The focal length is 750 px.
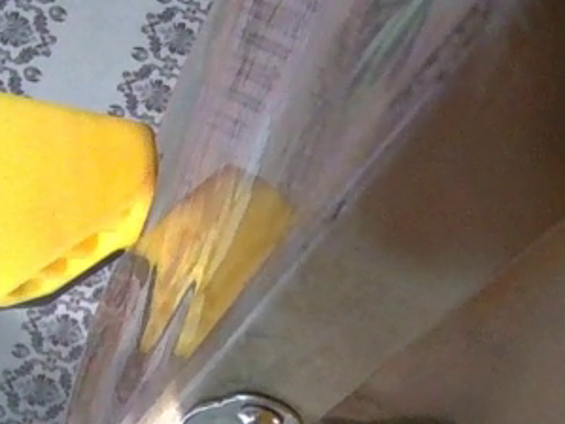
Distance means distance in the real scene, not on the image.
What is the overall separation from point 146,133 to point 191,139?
0.019m

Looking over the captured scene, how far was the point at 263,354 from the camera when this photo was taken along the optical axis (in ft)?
0.240

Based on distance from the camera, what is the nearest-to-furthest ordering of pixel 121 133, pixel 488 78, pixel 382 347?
pixel 488 78, pixel 382 347, pixel 121 133

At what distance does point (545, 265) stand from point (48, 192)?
6.05 inches

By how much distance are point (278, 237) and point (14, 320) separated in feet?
2.275

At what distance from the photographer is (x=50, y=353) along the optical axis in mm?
718

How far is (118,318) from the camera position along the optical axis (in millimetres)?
166

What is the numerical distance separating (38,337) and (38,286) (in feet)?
1.802

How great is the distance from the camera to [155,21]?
0.752 metres

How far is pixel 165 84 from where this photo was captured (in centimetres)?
75.3

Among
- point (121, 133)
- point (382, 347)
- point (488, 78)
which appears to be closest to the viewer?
point (488, 78)

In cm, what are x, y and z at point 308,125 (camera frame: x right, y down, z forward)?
(0.3, -0.8, 7.6)

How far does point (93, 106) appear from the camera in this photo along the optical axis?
73.5 centimetres

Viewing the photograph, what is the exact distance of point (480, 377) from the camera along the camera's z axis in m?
0.074

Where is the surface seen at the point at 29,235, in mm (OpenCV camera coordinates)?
(-62, 6, 193)

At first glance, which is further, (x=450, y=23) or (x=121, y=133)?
(x=121, y=133)

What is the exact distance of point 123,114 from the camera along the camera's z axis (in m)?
0.743

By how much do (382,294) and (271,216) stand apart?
0.055 ft

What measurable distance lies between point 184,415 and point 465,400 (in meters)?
0.032

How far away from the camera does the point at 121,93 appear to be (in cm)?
74.2

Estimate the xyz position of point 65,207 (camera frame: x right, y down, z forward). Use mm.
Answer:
(-52, -1, 189)

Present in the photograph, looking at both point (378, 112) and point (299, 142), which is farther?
point (299, 142)
